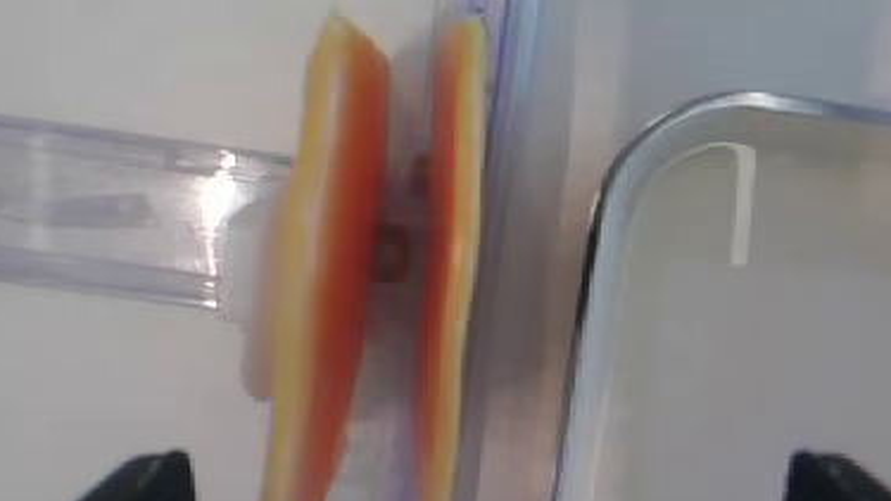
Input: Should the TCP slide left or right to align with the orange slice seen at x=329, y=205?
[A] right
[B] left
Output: B
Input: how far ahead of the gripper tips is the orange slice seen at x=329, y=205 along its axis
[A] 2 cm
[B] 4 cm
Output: B
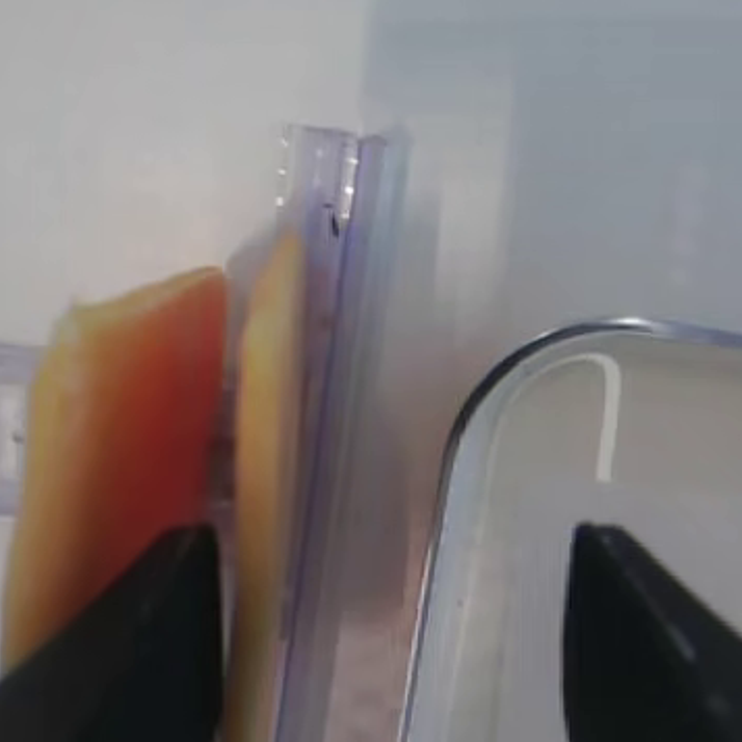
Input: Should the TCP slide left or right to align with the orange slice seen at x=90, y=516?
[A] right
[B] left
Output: B
